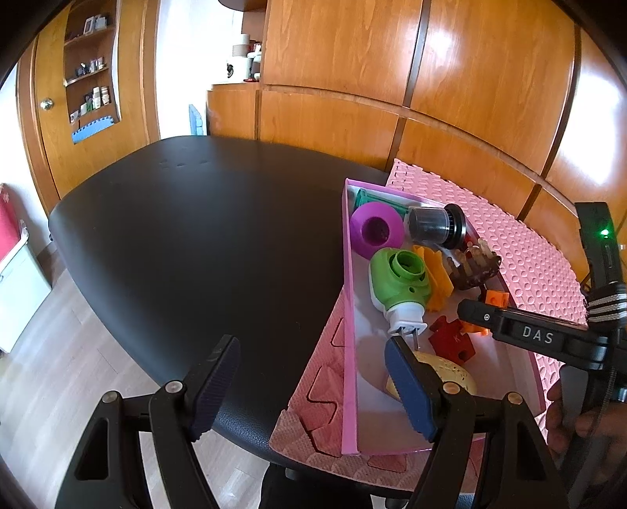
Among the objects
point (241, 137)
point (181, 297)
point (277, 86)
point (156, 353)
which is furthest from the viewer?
point (241, 137)

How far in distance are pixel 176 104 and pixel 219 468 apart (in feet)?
6.38

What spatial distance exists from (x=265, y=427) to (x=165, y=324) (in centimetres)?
13.4

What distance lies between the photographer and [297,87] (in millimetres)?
477

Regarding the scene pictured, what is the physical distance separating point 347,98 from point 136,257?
54.0cm

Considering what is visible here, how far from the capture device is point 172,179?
0.41 metres

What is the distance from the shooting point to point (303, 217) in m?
0.33

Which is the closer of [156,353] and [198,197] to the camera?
[156,353]

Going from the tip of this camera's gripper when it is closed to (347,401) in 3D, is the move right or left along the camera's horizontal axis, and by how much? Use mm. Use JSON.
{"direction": "right", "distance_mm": 22}

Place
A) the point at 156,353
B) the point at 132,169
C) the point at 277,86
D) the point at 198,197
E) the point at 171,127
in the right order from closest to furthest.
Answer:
1. the point at 156,353
2. the point at 198,197
3. the point at 132,169
4. the point at 277,86
5. the point at 171,127

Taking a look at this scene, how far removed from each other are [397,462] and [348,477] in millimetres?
34

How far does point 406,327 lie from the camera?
164 millimetres

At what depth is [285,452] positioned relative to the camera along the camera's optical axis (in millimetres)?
116

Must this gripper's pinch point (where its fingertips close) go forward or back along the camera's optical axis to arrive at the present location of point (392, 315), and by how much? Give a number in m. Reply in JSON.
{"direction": "forward", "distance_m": 0.042}

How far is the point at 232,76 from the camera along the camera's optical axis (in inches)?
22.07

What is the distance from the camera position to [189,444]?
0.05 metres

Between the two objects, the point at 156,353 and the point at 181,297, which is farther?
the point at 181,297

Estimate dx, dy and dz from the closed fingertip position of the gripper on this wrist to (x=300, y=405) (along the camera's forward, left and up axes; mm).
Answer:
(11, 7, -52)

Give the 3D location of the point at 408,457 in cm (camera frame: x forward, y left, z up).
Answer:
(11.7, -6.5, -12.4)

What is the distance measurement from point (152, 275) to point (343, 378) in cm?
23.4

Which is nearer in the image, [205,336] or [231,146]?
[205,336]

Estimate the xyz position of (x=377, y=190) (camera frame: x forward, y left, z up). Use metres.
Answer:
(0.297, -0.087, 0.108)

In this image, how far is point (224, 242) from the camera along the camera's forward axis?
279 mm

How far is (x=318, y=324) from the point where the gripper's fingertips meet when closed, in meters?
0.08

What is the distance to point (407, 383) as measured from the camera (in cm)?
8.1

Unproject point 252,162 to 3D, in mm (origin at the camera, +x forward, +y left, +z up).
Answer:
(469, 127, 237)

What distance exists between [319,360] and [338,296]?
77 millimetres
